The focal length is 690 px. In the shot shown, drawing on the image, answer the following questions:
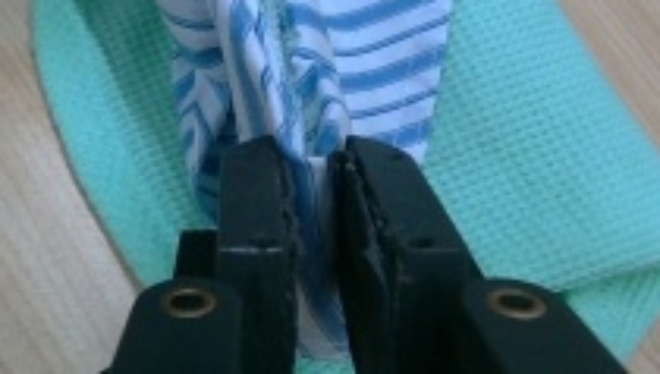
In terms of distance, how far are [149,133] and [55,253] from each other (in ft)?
0.106

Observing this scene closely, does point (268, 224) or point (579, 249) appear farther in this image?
point (579, 249)

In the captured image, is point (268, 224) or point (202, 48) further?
point (202, 48)

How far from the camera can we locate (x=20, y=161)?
13.9 cm

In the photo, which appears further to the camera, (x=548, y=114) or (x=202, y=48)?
(x=548, y=114)

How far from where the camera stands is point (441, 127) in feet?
0.502

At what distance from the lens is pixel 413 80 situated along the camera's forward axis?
14.9 cm

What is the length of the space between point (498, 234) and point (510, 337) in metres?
0.085

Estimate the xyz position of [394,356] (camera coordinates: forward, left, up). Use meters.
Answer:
(0.074, -0.007, -0.018)

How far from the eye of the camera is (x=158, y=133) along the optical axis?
147 mm

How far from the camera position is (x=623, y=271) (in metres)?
0.154

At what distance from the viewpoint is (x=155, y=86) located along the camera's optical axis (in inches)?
5.91

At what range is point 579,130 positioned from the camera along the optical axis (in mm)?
159

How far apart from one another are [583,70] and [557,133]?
0.070ft

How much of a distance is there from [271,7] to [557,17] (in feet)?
0.301

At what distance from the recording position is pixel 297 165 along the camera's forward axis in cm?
9.3

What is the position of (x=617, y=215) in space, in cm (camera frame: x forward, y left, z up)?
(15.5, -6.1, -0.6)

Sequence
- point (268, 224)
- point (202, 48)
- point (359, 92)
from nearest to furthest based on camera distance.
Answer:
point (268, 224)
point (202, 48)
point (359, 92)

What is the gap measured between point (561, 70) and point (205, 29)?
8.8cm

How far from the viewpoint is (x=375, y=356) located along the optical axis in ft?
0.253

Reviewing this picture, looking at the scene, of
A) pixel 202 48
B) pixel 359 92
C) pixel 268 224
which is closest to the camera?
pixel 268 224

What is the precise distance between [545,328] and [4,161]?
0.116m

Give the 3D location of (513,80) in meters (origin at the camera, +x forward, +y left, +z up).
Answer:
(0.158, -0.041, 0.024)
